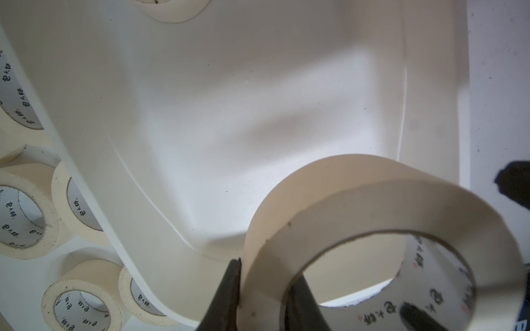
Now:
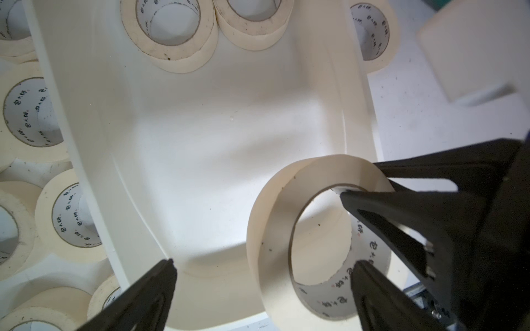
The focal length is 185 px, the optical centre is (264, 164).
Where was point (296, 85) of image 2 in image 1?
[336, 26]
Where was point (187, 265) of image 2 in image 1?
[205, 248]
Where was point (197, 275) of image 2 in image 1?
[217, 258]
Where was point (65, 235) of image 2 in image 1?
[84, 218]
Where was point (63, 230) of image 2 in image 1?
[82, 213]
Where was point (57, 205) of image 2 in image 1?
[71, 189]
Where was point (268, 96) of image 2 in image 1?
[294, 47]
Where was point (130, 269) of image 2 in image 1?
[143, 264]
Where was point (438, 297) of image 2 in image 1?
moved
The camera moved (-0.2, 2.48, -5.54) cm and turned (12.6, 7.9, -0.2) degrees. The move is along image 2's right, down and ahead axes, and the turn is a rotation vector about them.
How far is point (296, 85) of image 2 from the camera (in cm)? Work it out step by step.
Match in image 1: (336, 26)
Lens distortion: small, but non-square pixels can throw off triangulation
Estimated depth ≈ 29.9 cm
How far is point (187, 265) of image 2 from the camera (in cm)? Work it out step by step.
Match in image 1: (205, 248)
Lens distortion: small, but non-square pixels can throw off triangulation
Estimated depth ≈ 27.7 cm
